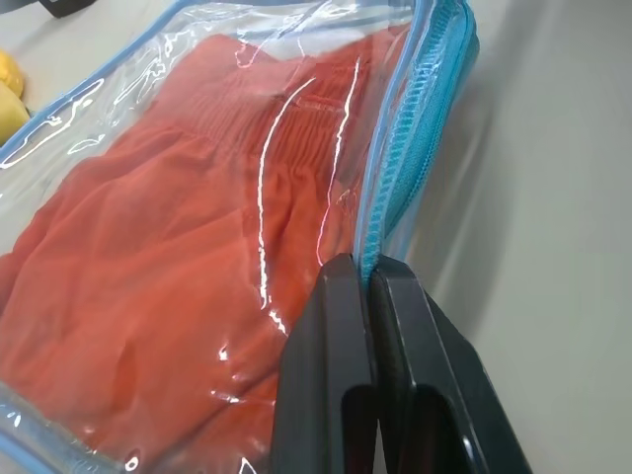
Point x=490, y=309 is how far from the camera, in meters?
0.130
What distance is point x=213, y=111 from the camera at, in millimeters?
150
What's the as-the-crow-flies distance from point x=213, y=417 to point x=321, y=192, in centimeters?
6.7
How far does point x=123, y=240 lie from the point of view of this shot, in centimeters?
13.0
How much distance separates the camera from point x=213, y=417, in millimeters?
88
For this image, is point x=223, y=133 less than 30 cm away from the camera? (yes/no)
yes
